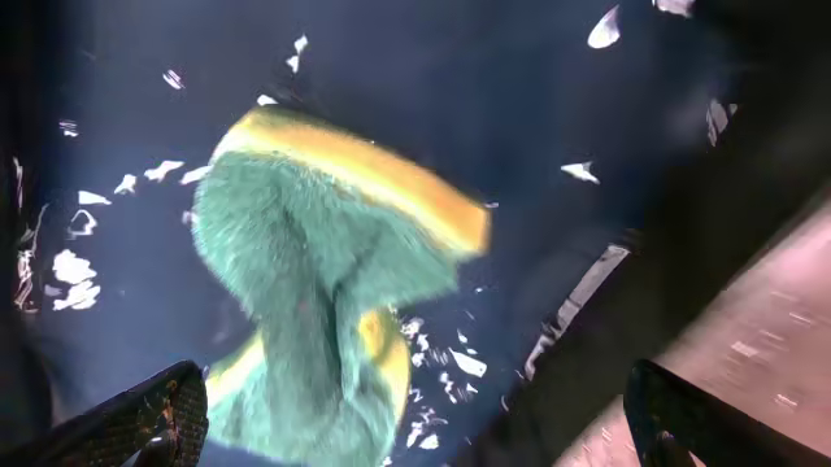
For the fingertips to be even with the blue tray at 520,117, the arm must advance 5 centimeters.
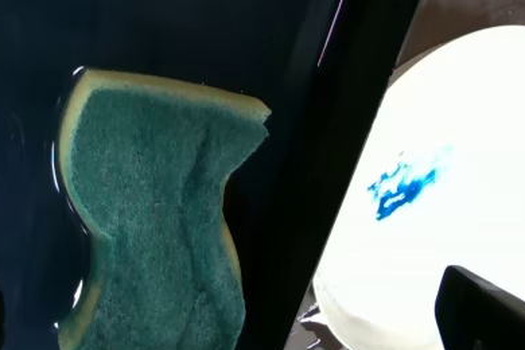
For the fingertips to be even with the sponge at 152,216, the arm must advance 5 centimeters.
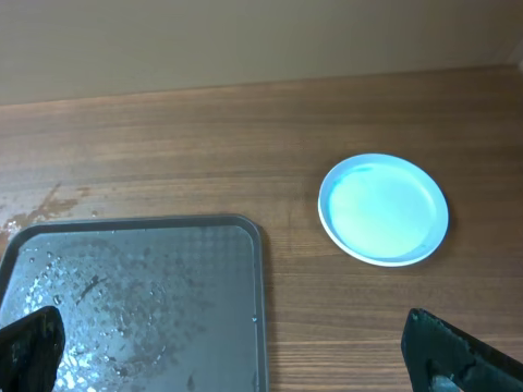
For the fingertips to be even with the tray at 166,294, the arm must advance 33 centimeters.
